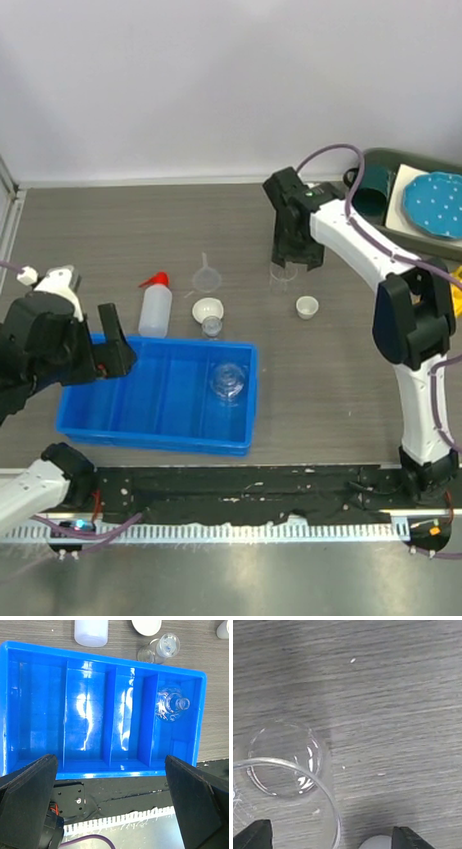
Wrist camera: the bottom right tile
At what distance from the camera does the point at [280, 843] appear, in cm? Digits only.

24

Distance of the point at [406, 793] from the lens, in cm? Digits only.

23

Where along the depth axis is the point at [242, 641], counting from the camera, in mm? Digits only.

200

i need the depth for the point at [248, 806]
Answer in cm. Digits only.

23

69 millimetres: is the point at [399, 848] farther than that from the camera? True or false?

true

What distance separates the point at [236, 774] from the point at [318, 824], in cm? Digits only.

6

